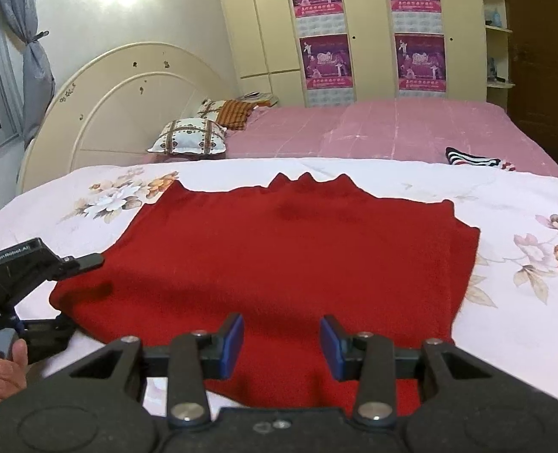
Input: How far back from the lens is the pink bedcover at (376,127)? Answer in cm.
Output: 129.6 cm
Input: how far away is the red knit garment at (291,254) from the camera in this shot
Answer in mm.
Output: 285 mm
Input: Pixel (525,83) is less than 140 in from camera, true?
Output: yep
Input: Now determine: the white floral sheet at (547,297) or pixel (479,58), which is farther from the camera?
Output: pixel (479,58)
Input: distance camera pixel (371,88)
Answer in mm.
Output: 2309 mm
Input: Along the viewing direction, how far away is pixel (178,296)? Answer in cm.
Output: 25.6 cm
